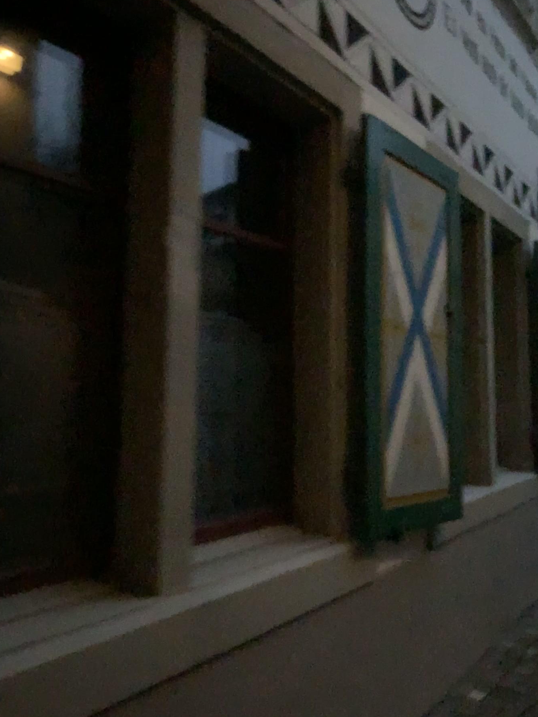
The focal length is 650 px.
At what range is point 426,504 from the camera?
8.50 ft

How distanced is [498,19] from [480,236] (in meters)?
1.61

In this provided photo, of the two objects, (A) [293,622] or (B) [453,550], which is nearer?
(A) [293,622]

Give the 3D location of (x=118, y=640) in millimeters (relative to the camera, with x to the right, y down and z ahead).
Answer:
(-324, 609, 1427)

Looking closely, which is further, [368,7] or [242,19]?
[368,7]

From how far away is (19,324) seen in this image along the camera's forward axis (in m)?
1.56

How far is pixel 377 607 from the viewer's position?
2.44 metres

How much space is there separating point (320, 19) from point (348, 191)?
599mm

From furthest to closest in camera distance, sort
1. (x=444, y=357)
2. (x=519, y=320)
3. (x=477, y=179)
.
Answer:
1. (x=519, y=320)
2. (x=477, y=179)
3. (x=444, y=357)

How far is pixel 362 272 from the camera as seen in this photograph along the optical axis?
2.36m

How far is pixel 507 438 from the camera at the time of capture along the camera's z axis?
4274 millimetres

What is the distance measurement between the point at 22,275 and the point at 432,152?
2.18 meters

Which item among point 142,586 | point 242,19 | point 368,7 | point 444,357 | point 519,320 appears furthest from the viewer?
point 519,320

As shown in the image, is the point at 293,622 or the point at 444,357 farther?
the point at 444,357

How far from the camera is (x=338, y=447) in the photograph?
2.28 m

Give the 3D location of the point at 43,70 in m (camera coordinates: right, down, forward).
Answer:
(-0.71, -0.91, 2.04)

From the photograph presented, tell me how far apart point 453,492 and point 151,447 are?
1.61 metres

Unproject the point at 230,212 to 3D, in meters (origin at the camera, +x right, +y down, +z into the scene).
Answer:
(-0.16, -0.61, 2.69)

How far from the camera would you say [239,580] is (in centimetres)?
179

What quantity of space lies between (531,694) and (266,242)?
7.53 ft

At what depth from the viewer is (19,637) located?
1.32m

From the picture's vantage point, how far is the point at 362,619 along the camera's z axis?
2.34 meters

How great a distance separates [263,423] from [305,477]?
0.81 feet
